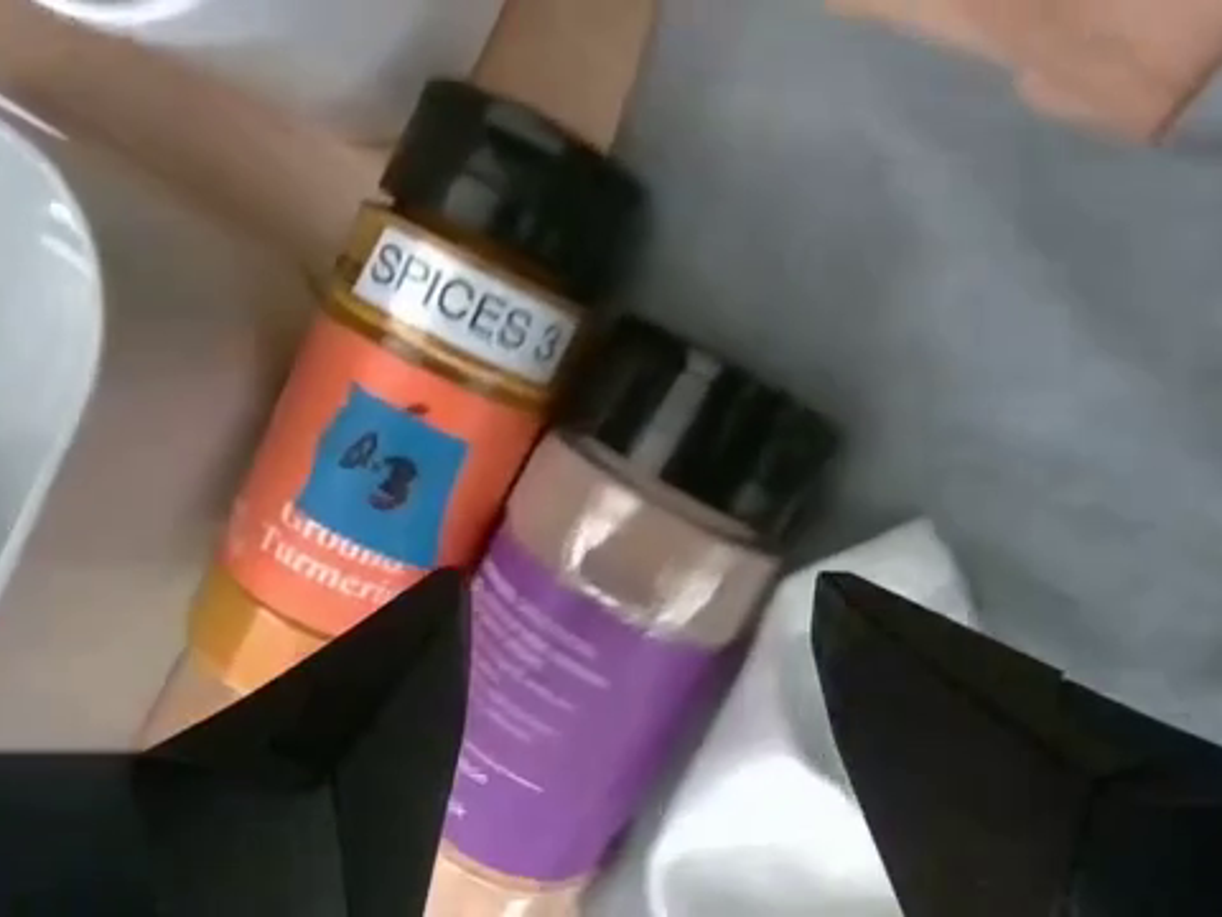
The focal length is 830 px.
- In the real world, how wide is the black cap seen at (x=492, y=166)? Roughly is fine. Tell me briefly.
- Around 21 mm across.
- Estimate depth: the grey cloth seen at (x=1052, y=301). Roughly is fine. Tell me briefly.
- Somewhere near 135 mm.
- How far into the scene is the black cap seen at (x=492, y=166), counting from the camera? Roughly is fine. Tell me briefly.
- 131 mm, roughly.
- how long the black cap seen at (x=492, y=166) is? Roughly is fine. Tell me briefly.
- I'd say 42 mm.
